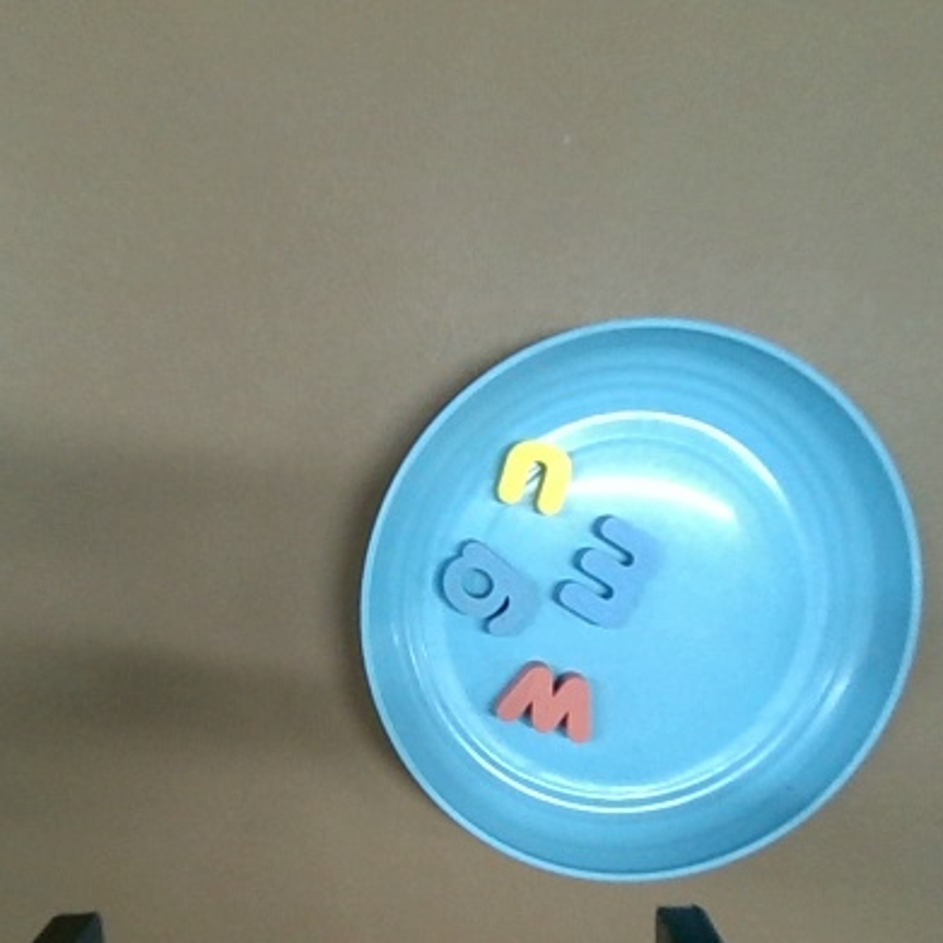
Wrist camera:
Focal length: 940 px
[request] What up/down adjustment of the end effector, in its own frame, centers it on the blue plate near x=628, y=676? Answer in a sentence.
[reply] The up/down move of the end effector in its own frame that lines it up with the blue plate is 0.004 meters up.
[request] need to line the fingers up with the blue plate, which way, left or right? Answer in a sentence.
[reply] To reach the blue plate, the hand has to go right.
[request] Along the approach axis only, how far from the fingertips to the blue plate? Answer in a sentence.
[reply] The approach-axis offset between the TCP and the blue plate is 0.183 meters.
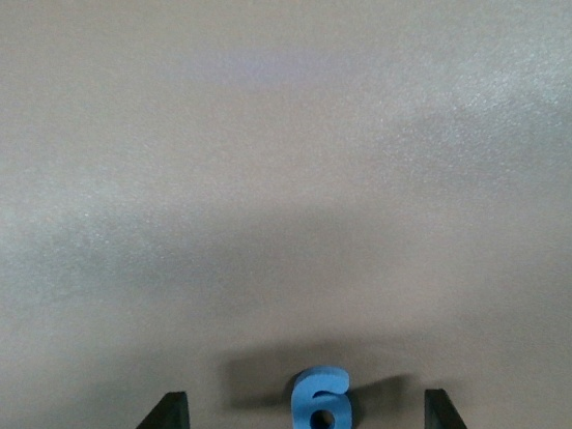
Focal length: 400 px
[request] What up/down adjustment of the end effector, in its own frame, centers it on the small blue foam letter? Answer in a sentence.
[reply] The up/down move of the end effector in its own frame that lines it up with the small blue foam letter is 0.002 meters down.
